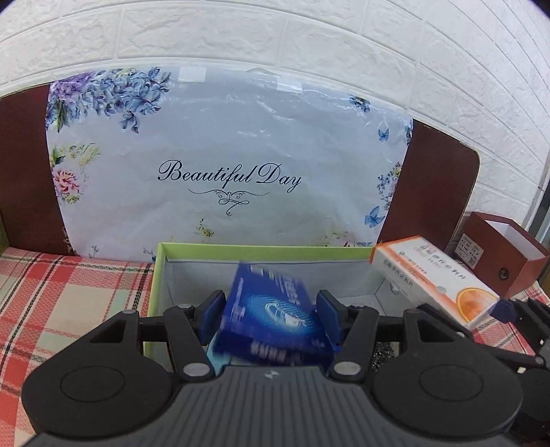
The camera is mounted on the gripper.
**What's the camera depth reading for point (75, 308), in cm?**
That's 23.4 cm.

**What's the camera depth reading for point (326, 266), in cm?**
That's 28.2 cm.

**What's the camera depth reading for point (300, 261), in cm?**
That's 26.9 cm.

